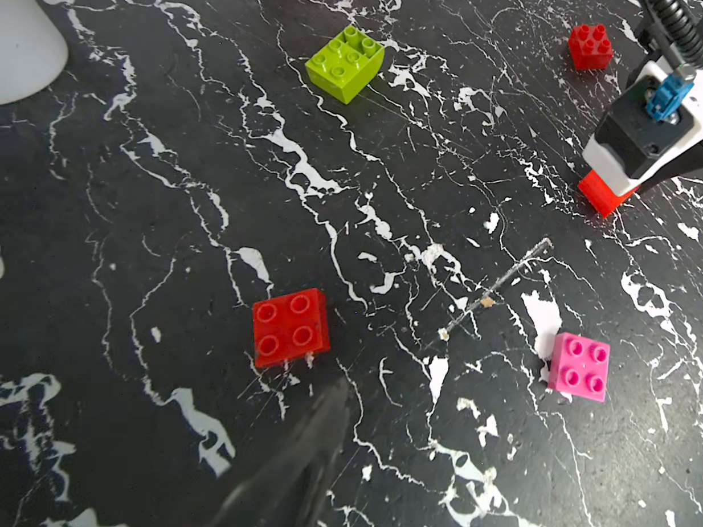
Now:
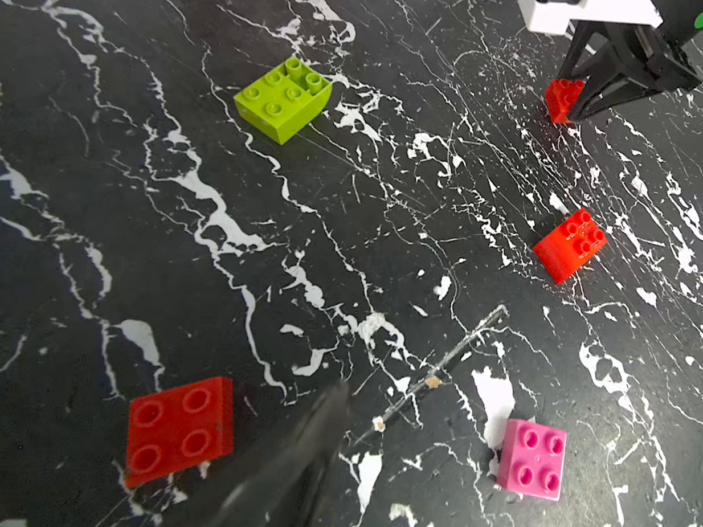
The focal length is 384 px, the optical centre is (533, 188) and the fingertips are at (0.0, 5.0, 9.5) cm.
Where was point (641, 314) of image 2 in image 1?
[682, 247]
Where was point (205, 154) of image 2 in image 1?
[287, 115]
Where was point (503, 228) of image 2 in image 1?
[545, 170]
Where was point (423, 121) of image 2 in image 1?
[466, 76]
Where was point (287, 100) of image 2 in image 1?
[348, 63]
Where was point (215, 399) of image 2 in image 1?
[313, 305]
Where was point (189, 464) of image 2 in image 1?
[300, 351]
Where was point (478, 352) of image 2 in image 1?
[527, 278]
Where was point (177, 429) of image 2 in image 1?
[288, 325]
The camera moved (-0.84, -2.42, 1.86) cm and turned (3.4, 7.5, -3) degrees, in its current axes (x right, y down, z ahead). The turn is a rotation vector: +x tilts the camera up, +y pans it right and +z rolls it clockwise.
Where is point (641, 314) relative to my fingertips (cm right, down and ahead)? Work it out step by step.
In image 1: (682, 247)
Lens distortion: small, but non-square pixels can throw off triangulation
Depth ≈ 30.2 cm
Right of the camera ≈ 8.5 cm
Down from the camera ≈ 9.3 cm
From the fingertips = (right, down, depth) - fingertips = (8.5, 9.3, 30.2) - (0.0, 5.0, 9.5) = (8.5, 4.3, 20.7) cm
Would the fingertips close on that exact spot? no
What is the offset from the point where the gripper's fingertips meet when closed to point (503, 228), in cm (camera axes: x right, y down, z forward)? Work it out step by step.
In image 1: (545, 170)
Lens distortion: small, but non-square pixels can throw off triangulation
Depth ≈ 28.8 cm
Right of the camera ≈ -2.2 cm
Down from the camera ≈ 2.8 cm
From the fingertips = (right, down, depth) - fingertips = (-2.2, 2.8, 28.8) - (0.0, 5.0, 9.5) = (-2.2, -2.2, 19.3) cm
Would the fingertips close on that exact spot? no
